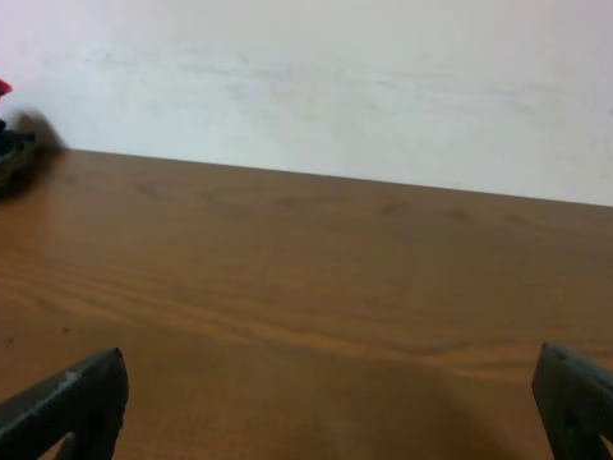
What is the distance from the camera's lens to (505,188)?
56.1 centimetres

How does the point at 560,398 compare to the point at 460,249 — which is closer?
the point at 560,398

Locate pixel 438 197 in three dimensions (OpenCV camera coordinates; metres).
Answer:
(0.182, -0.045, 0.559)

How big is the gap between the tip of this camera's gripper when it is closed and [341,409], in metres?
0.204

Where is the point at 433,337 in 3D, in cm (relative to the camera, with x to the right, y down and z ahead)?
(10.5, 8.9, 33.5)

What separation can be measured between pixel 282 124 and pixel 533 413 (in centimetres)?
45.8

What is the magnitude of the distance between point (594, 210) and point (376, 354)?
41.9cm

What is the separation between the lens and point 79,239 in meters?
0.454

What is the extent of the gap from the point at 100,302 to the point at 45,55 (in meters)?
0.456

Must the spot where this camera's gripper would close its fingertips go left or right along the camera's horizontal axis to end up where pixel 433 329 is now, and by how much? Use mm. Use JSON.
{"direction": "right", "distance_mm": 103}

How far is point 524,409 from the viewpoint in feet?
0.911

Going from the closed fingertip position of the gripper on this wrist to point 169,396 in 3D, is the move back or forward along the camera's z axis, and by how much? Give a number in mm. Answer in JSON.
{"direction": "forward", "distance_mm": 192}

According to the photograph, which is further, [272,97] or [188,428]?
[272,97]

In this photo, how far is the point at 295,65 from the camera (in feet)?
1.793

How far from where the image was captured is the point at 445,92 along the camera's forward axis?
51.9 centimetres

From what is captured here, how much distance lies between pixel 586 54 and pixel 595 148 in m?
0.120

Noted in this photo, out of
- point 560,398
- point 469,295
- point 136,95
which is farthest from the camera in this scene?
point 136,95

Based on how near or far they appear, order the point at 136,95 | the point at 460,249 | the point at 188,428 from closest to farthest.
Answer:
the point at 188,428 → the point at 460,249 → the point at 136,95

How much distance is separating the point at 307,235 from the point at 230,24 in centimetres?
30.0

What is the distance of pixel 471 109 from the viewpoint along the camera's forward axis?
0.521 metres

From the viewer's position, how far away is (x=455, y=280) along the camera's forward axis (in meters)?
0.401

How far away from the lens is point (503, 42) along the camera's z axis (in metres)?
0.477

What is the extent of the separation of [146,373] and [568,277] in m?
0.400

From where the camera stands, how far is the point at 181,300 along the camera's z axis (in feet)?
1.216

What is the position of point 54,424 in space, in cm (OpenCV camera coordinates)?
(-4.4, 3.4, 7.4)

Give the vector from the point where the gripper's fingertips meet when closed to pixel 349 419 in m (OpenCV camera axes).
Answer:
(0.024, 0.091, 0.178)
